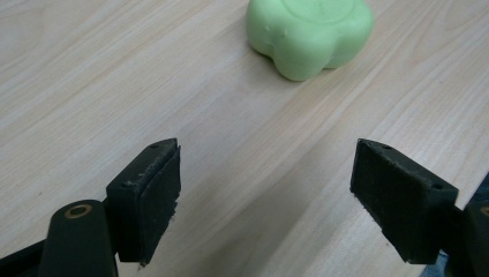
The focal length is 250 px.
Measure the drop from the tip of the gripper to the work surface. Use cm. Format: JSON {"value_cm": 2.1}
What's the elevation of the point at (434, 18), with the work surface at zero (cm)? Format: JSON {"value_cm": 0.0}
